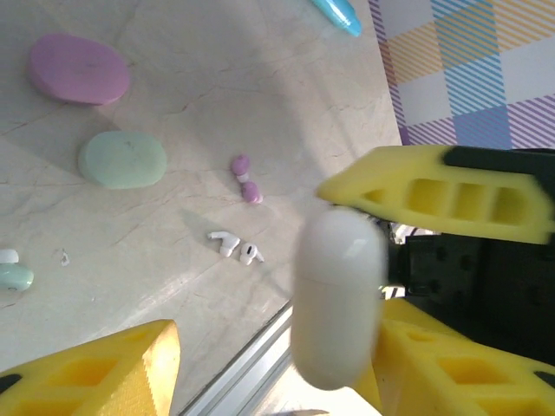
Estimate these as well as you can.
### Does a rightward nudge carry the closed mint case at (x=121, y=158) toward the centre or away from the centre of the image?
toward the centre

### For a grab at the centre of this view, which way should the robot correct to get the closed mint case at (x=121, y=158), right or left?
left

